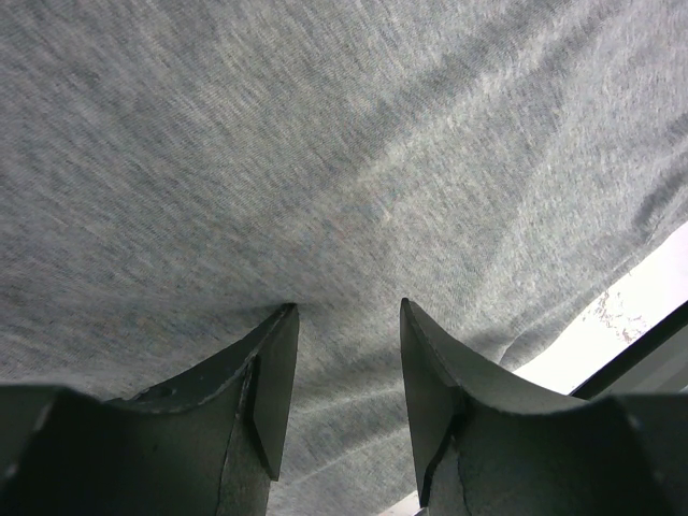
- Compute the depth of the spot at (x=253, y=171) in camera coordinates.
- 119 millimeters
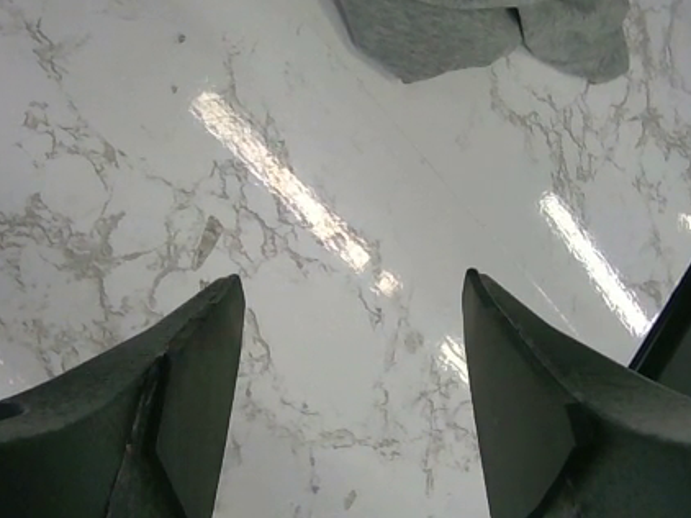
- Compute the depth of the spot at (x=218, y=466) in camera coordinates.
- 125 millimeters
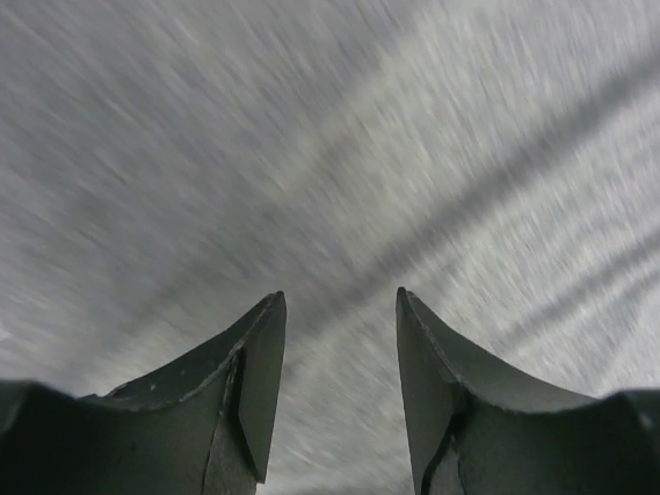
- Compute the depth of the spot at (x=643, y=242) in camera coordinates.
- 218 millimeters
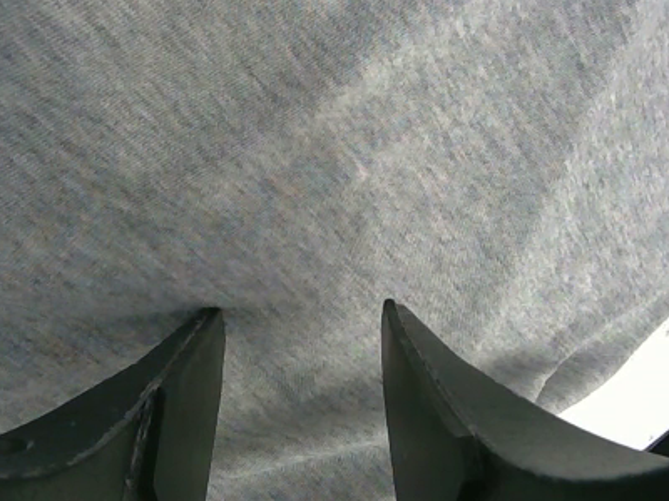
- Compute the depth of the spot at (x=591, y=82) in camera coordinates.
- 166 millimeters
